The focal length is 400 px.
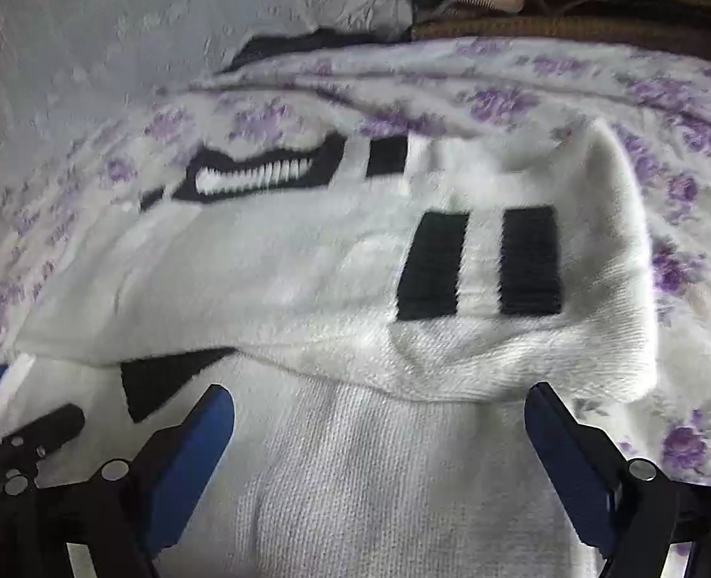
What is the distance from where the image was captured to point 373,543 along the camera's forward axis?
0.309 feet

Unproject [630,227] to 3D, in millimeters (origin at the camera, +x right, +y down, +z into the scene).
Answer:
(110, -25, 130)

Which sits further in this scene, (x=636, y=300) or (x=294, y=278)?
(x=294, y=278)

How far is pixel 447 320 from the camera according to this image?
0.135m

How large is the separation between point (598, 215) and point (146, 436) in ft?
0.687

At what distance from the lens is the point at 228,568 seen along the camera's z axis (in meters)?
0.093

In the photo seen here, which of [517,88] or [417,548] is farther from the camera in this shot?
[517,88]

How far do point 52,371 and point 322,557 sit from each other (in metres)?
0.190

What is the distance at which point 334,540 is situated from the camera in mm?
96

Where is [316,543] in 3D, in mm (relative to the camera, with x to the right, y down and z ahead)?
(-12, 73, 96)

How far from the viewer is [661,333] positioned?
0.114m

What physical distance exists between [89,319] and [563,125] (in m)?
0.316

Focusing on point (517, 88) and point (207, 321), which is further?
point (517, 88)

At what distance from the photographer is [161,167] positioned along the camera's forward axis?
36.0cm

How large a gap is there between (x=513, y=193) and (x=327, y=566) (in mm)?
174

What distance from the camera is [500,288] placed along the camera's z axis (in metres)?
0.136

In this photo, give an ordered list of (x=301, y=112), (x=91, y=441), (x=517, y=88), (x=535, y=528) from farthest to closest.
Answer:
(x=301, y=112) → (x=517, y=88) → (x=91, y=441) → (x=535, y=528)

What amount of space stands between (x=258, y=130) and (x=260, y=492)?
31.7 centimetres

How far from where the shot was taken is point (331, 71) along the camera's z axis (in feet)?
1.133

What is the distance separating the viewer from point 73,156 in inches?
19.05

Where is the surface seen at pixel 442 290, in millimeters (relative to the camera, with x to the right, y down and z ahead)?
(32, 1, 142)

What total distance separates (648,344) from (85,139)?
28.79 inches

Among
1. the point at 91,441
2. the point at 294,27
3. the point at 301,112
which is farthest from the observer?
the point at 294,27
